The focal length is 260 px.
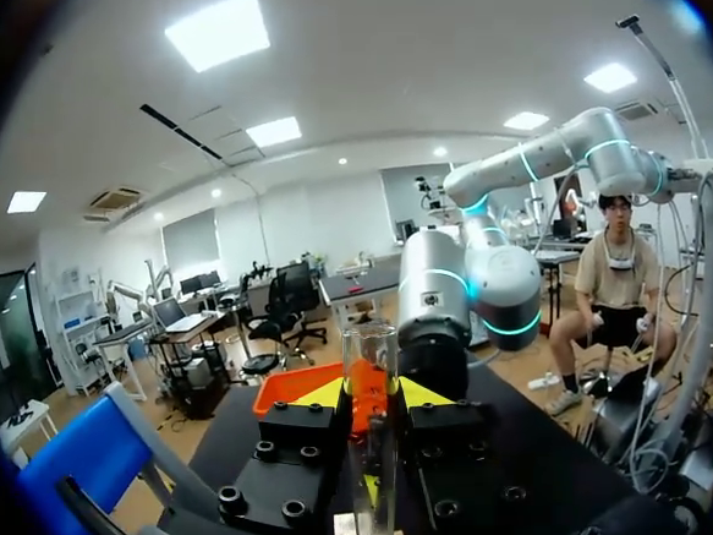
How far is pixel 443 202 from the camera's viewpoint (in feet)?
7.40

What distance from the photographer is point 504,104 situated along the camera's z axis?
251.5 centimetres

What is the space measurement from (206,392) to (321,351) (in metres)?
1.34

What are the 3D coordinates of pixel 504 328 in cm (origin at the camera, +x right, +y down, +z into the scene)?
(21.4, 8.7, 32.6)

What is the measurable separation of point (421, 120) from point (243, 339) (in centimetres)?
352.7

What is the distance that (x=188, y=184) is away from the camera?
3359mm

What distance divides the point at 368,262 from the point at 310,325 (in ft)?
4.20

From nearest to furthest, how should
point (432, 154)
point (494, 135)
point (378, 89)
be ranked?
1. point (378, 89)
2. point (494, 135)
3. point (432, 154)

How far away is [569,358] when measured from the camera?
3.256ft

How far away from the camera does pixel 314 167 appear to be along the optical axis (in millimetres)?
4230

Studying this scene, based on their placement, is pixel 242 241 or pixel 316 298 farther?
pixel 242 241

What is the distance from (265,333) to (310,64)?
2331mm

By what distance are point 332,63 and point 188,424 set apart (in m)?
3.19

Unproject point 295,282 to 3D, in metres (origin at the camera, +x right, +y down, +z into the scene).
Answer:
(-0.792, 0.185, 3.304)

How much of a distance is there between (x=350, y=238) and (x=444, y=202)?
9.943ft

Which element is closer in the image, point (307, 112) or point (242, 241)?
point (307, 112)

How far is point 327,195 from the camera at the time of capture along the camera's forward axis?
16.592 ft

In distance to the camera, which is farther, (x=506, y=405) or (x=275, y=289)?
(x=275, y=289)

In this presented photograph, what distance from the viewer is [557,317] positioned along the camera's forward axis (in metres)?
1.86

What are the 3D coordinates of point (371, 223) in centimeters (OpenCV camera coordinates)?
(29.1, -88.7, 517.9)

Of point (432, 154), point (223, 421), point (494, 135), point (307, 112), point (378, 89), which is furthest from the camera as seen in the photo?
point (432, 154)

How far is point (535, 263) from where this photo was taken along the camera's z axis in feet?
0.95

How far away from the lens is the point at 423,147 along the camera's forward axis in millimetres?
4013
